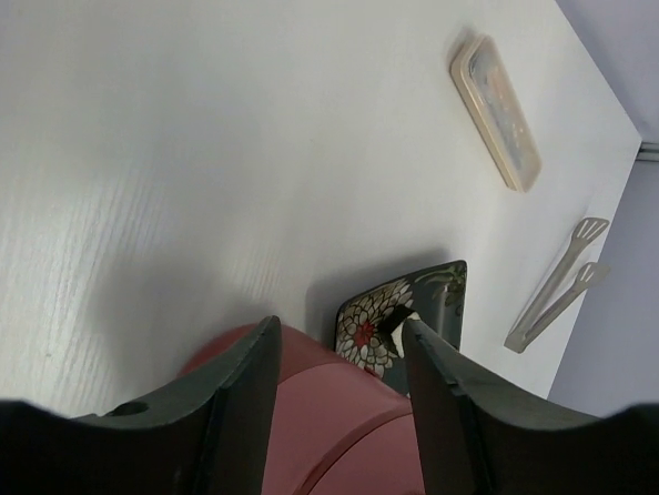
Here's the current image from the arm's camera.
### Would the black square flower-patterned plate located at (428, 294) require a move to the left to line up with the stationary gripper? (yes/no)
yes

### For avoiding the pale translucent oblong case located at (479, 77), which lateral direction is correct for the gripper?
left

